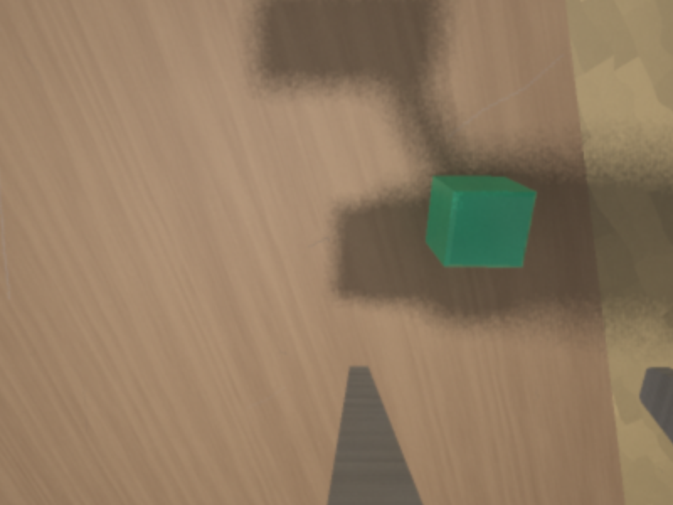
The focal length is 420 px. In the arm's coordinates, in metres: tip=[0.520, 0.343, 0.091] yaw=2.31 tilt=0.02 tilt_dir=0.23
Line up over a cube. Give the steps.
Cube: at (478, 221)
Where the gripper would land: (424, 261)
Gap right in the image ≈ 0.009 m
Gap up in the image ≈ 0.028 m
Image right, in the arm's axes = (cos(yaw), sin(yaw)) = (cos(2.31), sin(2.31)) = (-0.674, 0.739)
Image up, in the arm's axes = (-sin(yaw), cos(yaw)) = (-0.739, -0.674)
Move = gap right * image right + gap up * image up = 0.009 * (-0.674, 0.739) + 0.028 * (-0.739, -0.674) = (-0.027, -0.012) m
New position = tip + move = (0.520, 0.343) + (-0.027, -0.012) = (0.493, 0.331) m
Distance to move = sqrt((-0.027)^2 + (-0.012)^2) = 0.030 m
Lined up to begin with (within 0.02 m)? 0.030 >= 0.02, so no
